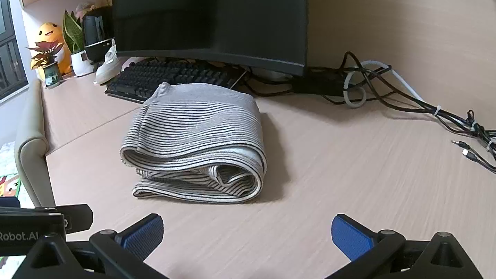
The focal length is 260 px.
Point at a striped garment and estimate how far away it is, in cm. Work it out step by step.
Location: (199, 142)
Endpoints: (125, 137), (264, 148)
Apparent size = √((264 - 125)² + (148 - 137)²) = 139 px
True size ≈ 14.5 cm
Depth = focal length · true size / apparent size = 260 · 14.5 / 139 = 27.1 cm
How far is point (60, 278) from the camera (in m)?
0.051
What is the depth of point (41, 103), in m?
0.699
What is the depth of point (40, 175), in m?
0.407
